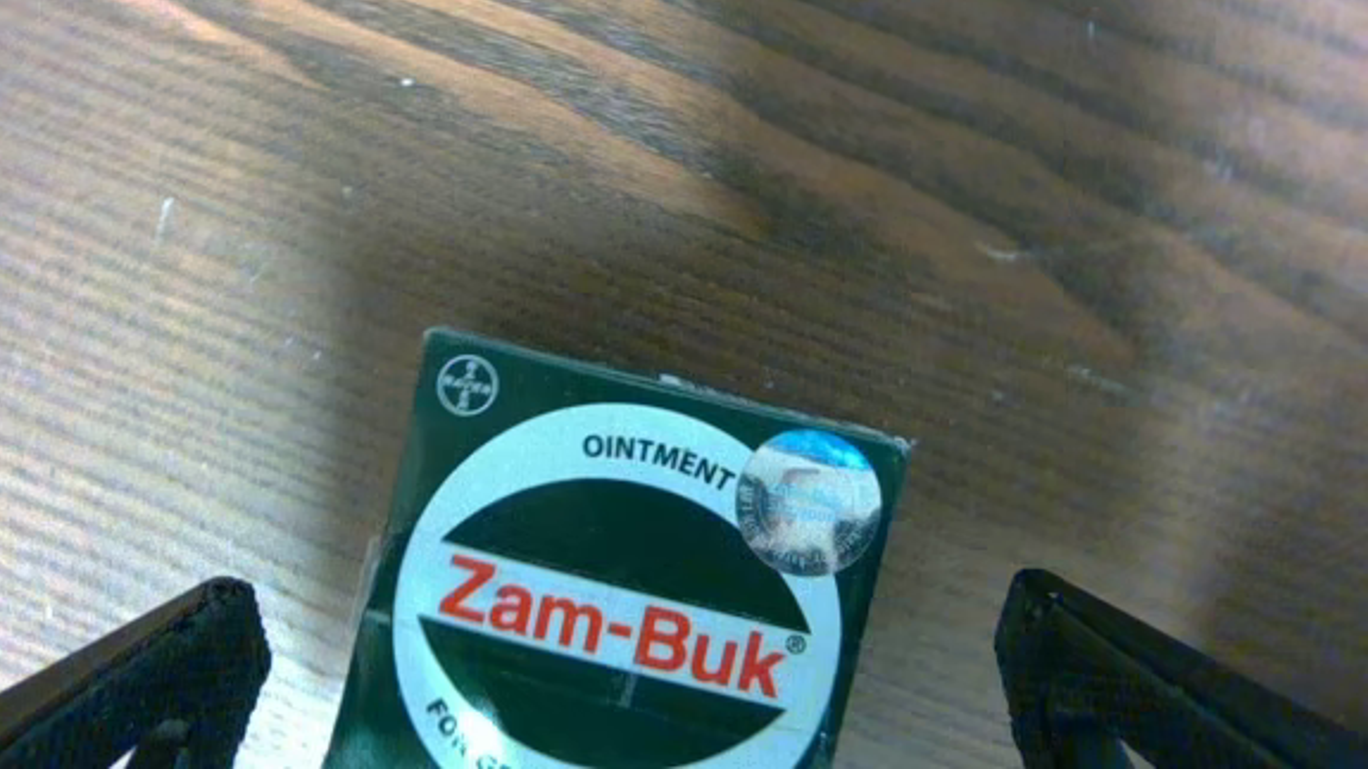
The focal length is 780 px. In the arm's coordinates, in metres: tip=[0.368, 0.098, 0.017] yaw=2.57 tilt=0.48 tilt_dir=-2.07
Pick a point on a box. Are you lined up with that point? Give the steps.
Box: at (631, 567)
Going straight down, the gripper lands at: (606, 606)
Gap right in the picture ≈ 0.003 m
Gap up in the picture ≈ 0.005 m
Picture right, in the arm's axes = (cos(yaw), sin(yaw)) = (cos(2.57), sin(2.57)) = (-0.841, 0.541)
Picture up, in the arm's axes = (-sin(yaw), cos(yaw)) = (-0.541, -0.841)
Move = gap right · picture right + gap up · picture up = 0.003 · (-0.841, 0.541) + 0.005 · (-0.541, -0.841) = (-0.005, -0.003) m
Goal = tip + move = (0.368, 0.098) + (-0.005, -0.003) = (0.363, 0.095) m
Length of the move = √((-0.005)² + (-0.003)²) = 0.006 m
Lined up (within 0.02 m)? 0.006 < 0.02, so yes
